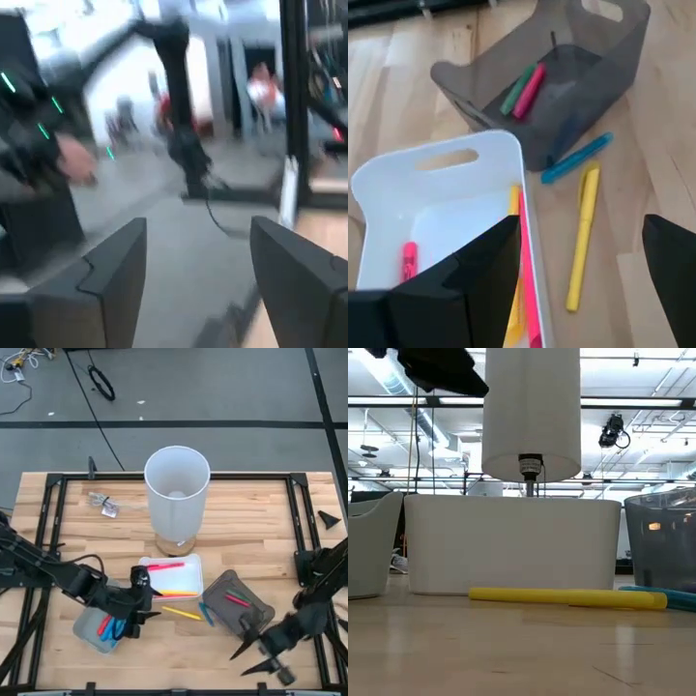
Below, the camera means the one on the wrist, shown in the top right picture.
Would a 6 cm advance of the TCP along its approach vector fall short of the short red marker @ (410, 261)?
Yes.
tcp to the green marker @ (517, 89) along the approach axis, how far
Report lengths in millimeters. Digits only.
285
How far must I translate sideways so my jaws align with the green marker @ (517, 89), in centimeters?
left: 5.7
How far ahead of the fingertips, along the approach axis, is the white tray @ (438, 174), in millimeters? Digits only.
171
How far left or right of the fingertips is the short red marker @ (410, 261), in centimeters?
left: 14.5
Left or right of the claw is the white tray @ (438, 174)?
left
